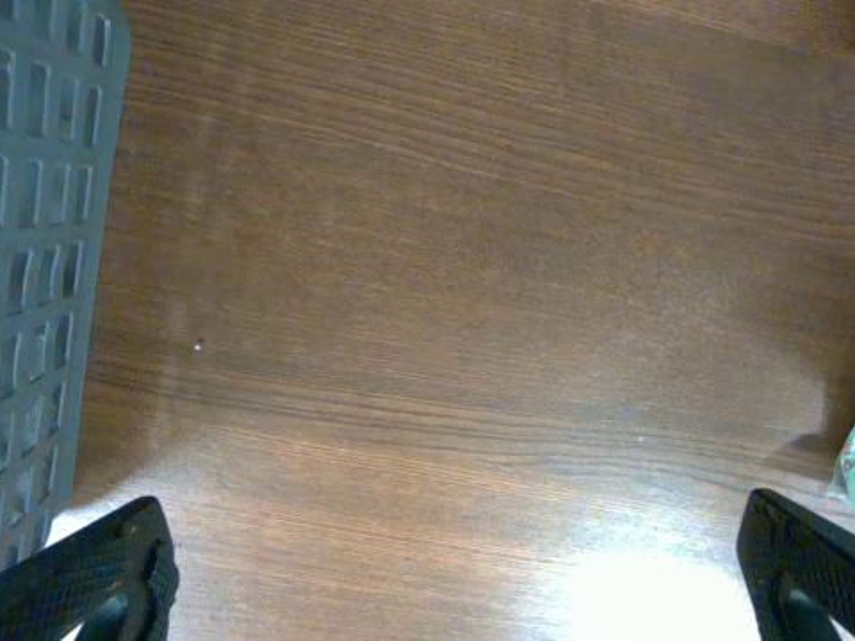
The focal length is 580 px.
Input: Please say distance from gripper finger tip until the grey plastic basket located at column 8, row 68.
Output: roughly 243 millimetres
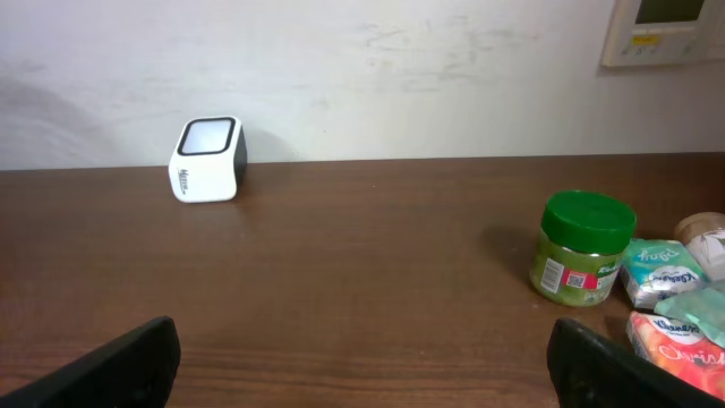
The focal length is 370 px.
Input: Please say distance from gripper finger tip until the mint-green soft plastic packet.
Output: roughly 307 millimetres
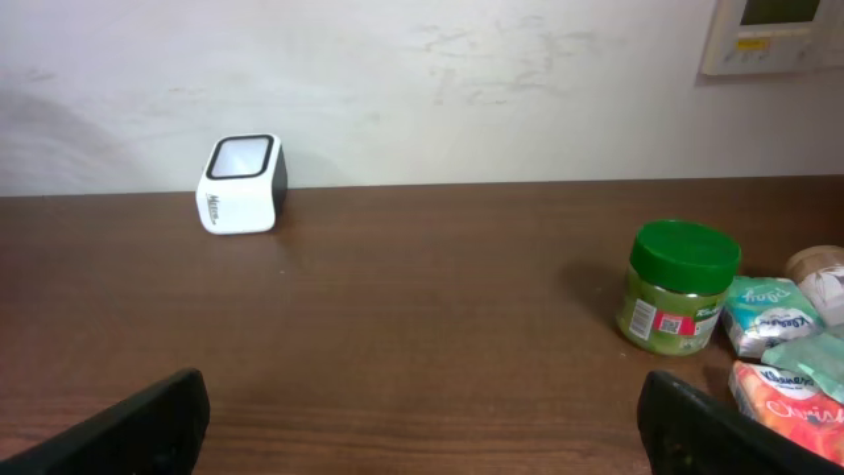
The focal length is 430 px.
Input: Please say distance from gripper finger tip until the mint-green soft plastic packet.
Output: roughly 306 millimetres
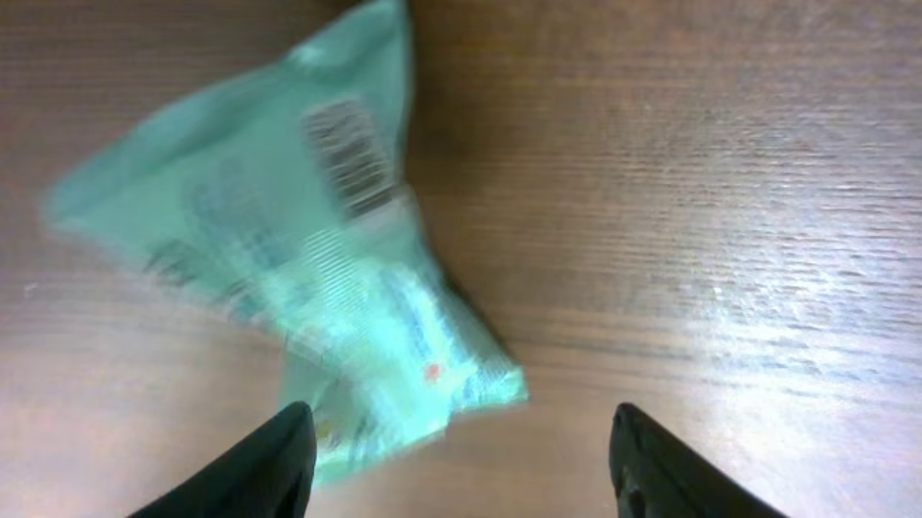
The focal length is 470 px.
Input: Please say distance from gripper finger tip until the mint-green soft plastic packet.
Output: roughly 61 millimetres
